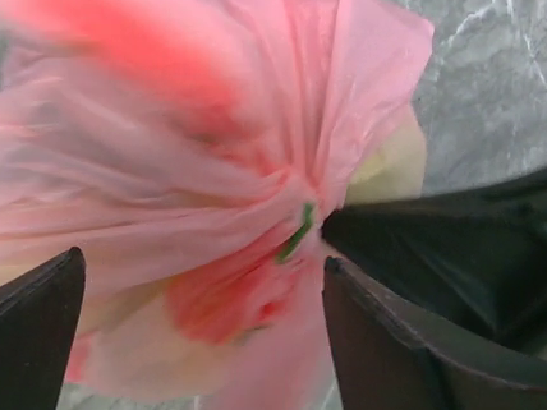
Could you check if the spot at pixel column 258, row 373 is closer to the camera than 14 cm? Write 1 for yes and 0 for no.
0

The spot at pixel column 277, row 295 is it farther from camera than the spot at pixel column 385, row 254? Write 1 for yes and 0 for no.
1

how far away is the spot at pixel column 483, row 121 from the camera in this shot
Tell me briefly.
The depth is 36.8 cm.

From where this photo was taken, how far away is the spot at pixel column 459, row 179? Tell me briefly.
Somewhere near 36.0 cm.

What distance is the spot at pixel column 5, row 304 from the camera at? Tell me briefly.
Roughly 9.6 cm.

